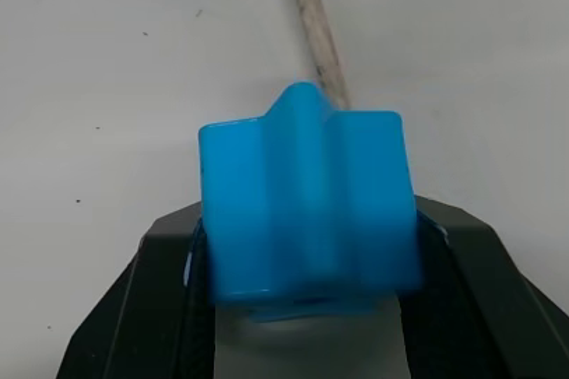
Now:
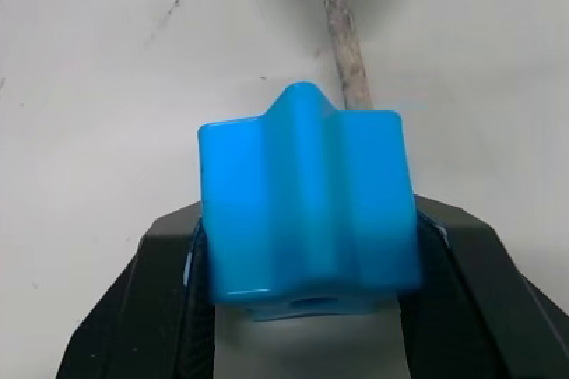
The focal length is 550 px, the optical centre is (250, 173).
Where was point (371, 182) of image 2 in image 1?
moved
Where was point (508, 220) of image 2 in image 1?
hidden
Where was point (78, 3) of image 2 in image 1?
out of view
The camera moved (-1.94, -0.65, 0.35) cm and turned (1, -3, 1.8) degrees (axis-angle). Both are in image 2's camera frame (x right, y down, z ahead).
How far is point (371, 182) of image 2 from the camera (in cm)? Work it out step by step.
Match in image 1: it moved, so can't triangulate
Estimated depth ≈ 7.8 cm
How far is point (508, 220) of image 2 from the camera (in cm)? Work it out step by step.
Match in image 1: hidden, so can't triangulate
Estimated depth ≈ 9.7 cm
